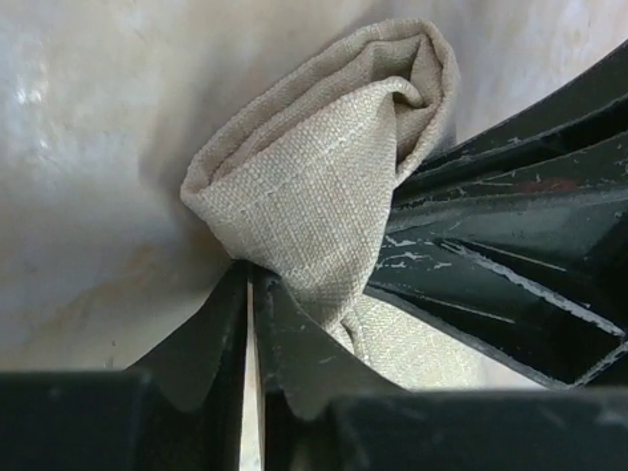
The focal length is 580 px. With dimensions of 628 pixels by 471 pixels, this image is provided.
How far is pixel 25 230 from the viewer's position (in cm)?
10.4

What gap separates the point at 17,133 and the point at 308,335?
0.062 meters

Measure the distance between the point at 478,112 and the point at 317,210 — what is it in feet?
0.404

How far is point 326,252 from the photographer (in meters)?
0.134

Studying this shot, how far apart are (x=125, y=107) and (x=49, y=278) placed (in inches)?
1.49

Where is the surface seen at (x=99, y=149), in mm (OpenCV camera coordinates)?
(-43, -17, 110)

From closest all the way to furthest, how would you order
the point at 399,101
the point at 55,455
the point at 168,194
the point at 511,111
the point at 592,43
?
1. the point at 55,455
2. the point at 168,194
3. the point at 399,101
4. the point at 511,111
5. the point at 592,43

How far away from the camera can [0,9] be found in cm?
8.8

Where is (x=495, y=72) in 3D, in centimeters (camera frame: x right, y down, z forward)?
(7.0, -6.4, 22.9)

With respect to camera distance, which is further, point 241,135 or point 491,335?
point 491,335

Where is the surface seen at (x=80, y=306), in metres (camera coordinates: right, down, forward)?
(-0.050, 0.015, 0.118)

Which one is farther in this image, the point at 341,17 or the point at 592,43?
the point at 592,43

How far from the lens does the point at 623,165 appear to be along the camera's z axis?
124 millimetres

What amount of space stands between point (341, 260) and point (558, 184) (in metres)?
0.049

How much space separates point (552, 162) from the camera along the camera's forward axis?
5.20 inches

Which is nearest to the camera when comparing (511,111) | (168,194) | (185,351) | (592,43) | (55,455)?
(55,455)

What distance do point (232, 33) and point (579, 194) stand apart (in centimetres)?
8.2

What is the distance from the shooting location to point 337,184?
13.0 centimetres

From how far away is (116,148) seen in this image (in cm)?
11.3

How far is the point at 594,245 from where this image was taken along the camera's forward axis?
145 mm

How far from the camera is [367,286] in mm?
149

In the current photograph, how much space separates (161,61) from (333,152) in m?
0.042

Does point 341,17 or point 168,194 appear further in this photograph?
point 341,17
